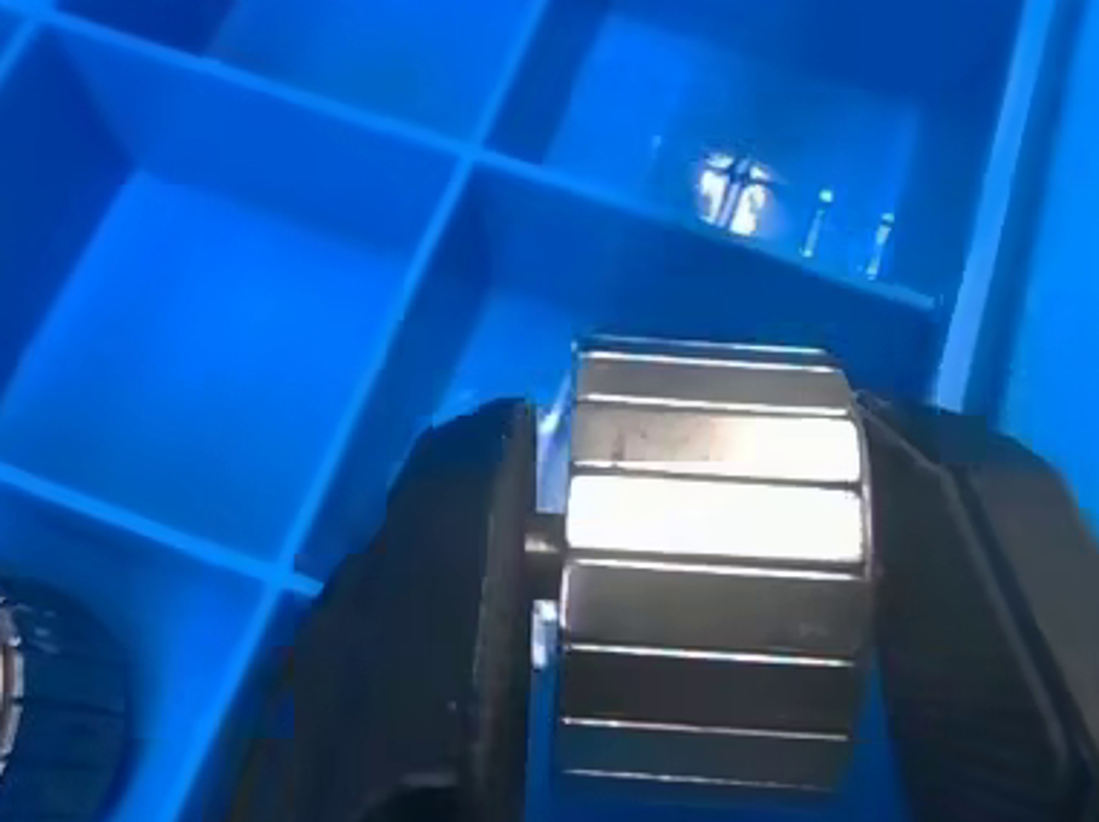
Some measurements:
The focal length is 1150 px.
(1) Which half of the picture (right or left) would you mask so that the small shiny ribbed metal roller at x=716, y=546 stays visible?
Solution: left
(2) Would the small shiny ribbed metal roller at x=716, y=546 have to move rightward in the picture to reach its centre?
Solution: no
